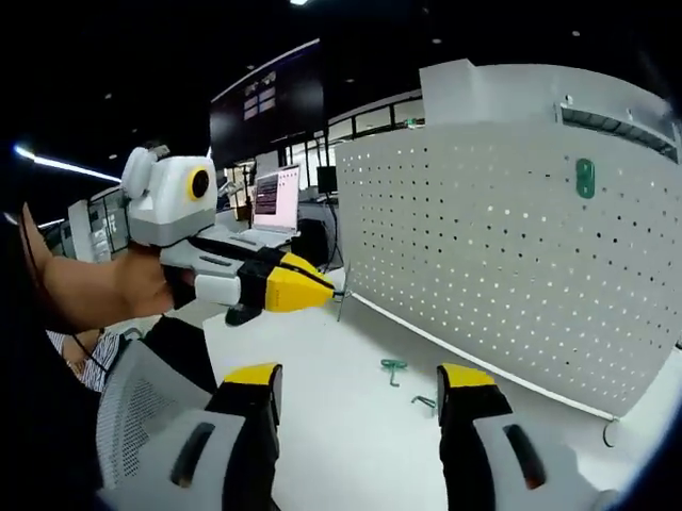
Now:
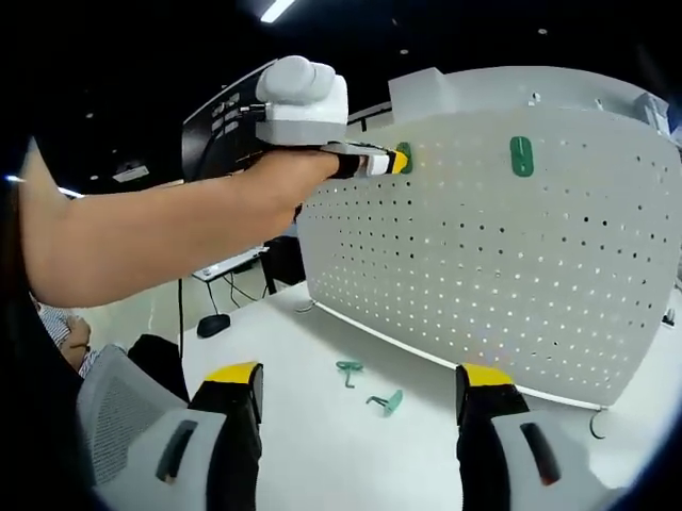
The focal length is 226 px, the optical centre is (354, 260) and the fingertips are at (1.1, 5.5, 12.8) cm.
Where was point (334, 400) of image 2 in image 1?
[376, 398]
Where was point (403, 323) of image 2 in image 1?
[437, 317]
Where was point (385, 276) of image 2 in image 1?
[422, 271]
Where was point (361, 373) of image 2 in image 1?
[406, 371]
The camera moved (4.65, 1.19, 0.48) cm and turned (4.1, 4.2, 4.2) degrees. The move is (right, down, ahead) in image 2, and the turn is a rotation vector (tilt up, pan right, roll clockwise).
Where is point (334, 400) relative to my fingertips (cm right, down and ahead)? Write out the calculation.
Match in image 1: (376, 398)
Lens distortion: too large to triangulate
Depth by eye ≈ 28.6 cm
Right of the camera ≈ -3.0 cm
Down from the camera ≈ 20.7 cm
Offset = (right, down, depth) - fingertips = (-3.0, 20.7, 28.6) - (1.1, 5.5, 12.8) = (-4.1, 15.2, 15.8) cm
Between the fingers? no
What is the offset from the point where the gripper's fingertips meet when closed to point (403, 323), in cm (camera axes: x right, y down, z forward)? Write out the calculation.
Match in image 1: (437, 317)
Lens distortion: too large to triangulate
Depth by eye ≈ 37.3 cm
Right of the camera ≈ 8.4 cm
Down from the camera ≈ 10.7 cm
Offset = (right, down, depth) - fingertips = (8.4, 10.7, 37.3) - (1.1, 5.5, 12.8) = (7.3, 5.2, 24.5) cm
Between the fingers? no
